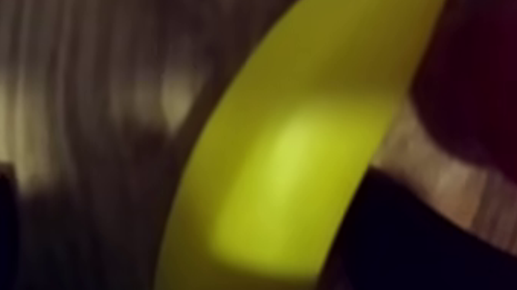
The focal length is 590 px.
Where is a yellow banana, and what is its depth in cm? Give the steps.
Location: (298, 122)
Opposite edges: (216, 107), (363, 171)
Size in pixels = sqrt((363 - 216)^2 + (171 - 107)^2) = 160 px
Real size: about 3.2 cm
Depth = focal length * real size / size in pixels = 590 * 3.2 / 160 = 11.8 cm
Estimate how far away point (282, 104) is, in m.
0.109
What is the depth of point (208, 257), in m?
0.115
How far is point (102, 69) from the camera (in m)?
0.140
